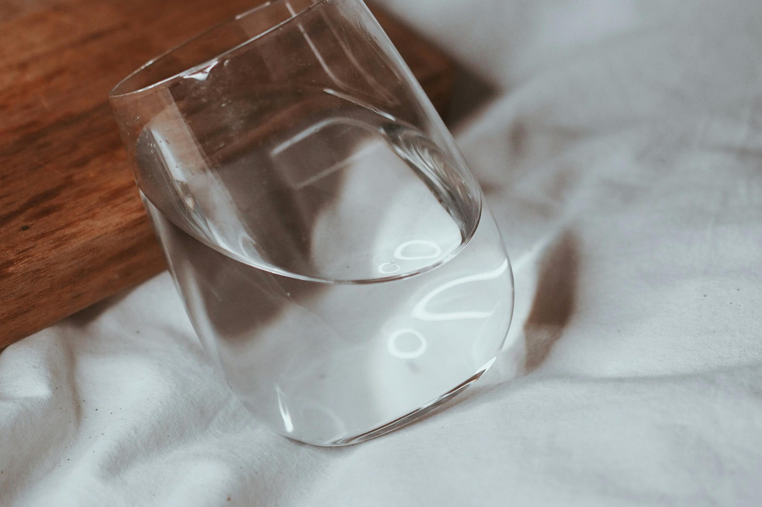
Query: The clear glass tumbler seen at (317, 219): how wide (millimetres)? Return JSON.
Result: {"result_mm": 71}
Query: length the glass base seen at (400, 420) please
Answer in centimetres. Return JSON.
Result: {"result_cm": 5.0}
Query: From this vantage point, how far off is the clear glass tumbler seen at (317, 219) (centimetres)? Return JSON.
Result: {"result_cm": 40.2}
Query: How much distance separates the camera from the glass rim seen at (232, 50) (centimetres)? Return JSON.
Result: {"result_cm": 37.9}
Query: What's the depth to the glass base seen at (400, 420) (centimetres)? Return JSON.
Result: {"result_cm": 40.9}
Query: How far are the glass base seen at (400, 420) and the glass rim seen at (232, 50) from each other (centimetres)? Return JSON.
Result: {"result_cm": 9.8}
